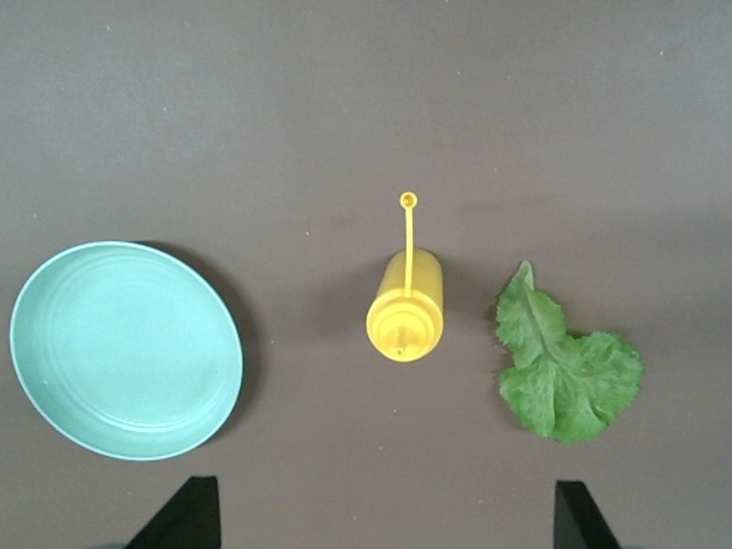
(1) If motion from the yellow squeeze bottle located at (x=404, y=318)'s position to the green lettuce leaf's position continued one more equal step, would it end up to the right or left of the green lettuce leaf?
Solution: Right.
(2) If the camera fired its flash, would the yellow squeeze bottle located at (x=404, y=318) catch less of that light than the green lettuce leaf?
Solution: No.
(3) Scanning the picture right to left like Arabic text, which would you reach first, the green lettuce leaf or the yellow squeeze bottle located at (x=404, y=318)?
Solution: The green lettuce leaf.
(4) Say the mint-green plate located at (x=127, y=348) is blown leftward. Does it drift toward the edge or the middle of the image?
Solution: The edge.
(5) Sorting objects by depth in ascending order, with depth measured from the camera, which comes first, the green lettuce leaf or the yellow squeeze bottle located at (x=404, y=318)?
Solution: The yellow squeeze bottle.
